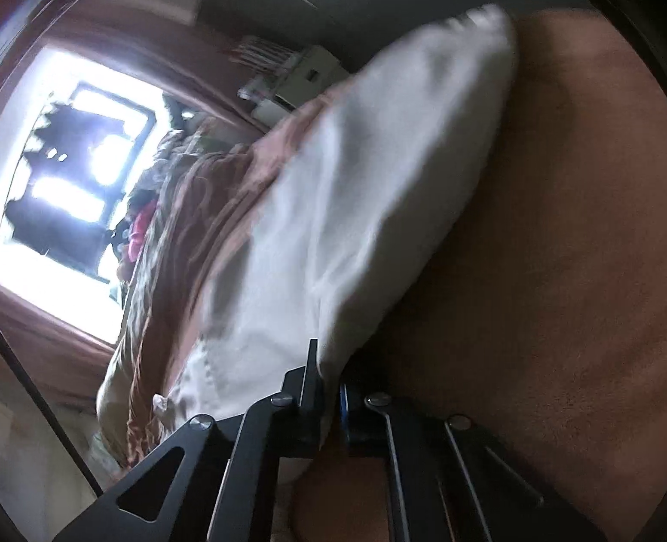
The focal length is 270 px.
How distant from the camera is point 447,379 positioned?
0.320 ft

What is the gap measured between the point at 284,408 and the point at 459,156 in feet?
0.376

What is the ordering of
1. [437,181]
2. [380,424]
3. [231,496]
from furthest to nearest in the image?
[437,181]
[380,424]
[231,496]

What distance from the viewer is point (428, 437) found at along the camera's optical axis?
0.210ft

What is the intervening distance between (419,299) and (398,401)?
6.0cm

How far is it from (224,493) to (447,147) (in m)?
0.133

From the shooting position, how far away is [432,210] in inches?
3.97

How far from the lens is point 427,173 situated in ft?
0.317

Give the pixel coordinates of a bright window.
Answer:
(75, 171)

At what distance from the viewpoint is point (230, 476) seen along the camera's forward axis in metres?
0.044

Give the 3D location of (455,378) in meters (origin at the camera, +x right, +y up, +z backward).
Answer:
(0.050, -0.044, -0.095)

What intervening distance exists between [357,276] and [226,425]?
7.1cm

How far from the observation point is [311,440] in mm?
67

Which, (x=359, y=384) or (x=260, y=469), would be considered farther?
(x=359, y=384)

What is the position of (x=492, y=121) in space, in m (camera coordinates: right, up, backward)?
(0.074, 0.070, -0.095)

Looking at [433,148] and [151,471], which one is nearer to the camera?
[151,471]

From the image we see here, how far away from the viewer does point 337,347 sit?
0.326 ft

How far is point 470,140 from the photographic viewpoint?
0.095 m
